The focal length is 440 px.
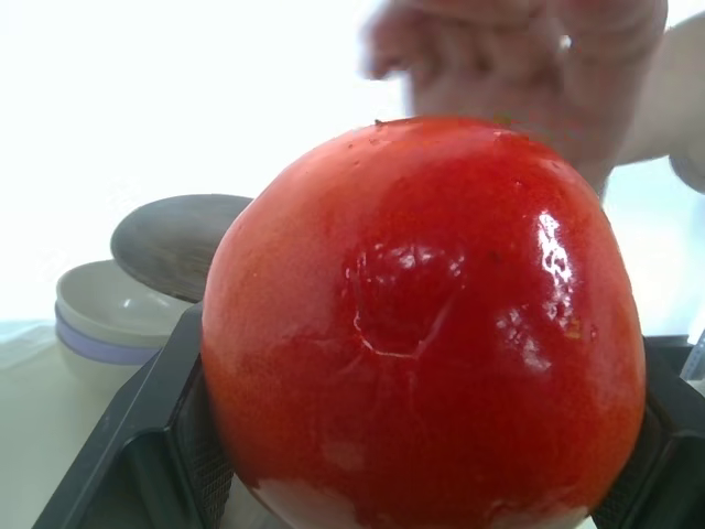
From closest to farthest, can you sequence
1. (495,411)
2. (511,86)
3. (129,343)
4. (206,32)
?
(495,411) → (511,86) → (129,343) → (206,32)

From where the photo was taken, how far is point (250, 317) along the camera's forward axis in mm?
60

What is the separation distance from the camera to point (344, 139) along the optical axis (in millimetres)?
68

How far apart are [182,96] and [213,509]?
1.827ft

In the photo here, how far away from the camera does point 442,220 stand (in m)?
0.056

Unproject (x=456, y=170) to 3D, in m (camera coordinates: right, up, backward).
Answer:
(0.014, 0.013, -0.057)

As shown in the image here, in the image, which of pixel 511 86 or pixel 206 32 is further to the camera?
pixel 206 32

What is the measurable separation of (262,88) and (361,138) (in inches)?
20.68

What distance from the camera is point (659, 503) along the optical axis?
6.2cm

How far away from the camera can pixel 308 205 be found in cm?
6.0

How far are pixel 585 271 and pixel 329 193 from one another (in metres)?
0.036

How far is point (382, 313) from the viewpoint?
5.4 cm

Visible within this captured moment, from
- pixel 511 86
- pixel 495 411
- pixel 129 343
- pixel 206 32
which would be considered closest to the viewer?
pixel 495 411

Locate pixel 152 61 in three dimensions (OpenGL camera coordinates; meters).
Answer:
(-0.233, 0.239, -0.499)

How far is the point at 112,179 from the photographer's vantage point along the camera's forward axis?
1.755 feet

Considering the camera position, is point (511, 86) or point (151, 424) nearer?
point (151, 424)

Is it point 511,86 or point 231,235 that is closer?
point 231,235

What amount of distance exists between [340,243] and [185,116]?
1.824ft

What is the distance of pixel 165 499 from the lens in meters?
0.060

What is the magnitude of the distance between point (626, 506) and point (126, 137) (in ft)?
1.960

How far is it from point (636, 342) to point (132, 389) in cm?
7.4

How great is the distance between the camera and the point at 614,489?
0.063 meters

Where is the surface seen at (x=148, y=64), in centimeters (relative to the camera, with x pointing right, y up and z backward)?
(-23.9, 23.6, -50.0)
